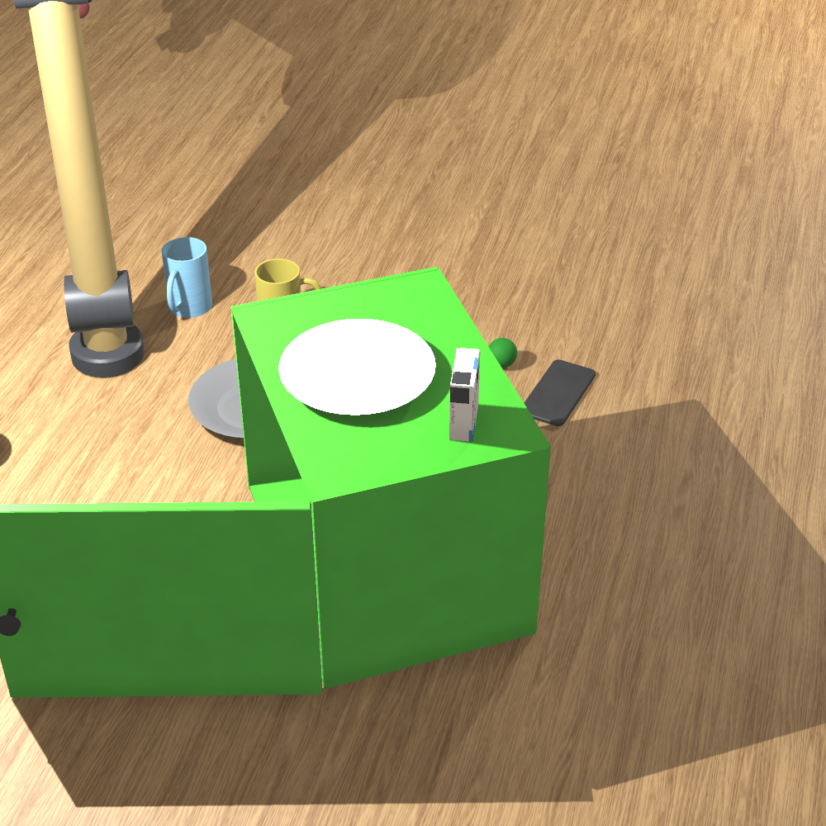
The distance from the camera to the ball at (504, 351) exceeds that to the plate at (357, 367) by forty-nine centimetres.
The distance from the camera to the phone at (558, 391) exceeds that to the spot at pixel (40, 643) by fifty-two centimetres.
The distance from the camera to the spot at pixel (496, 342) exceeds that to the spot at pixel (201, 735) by fifty-three centimetres.
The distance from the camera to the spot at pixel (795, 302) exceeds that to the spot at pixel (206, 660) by sixty-nine centimetres.
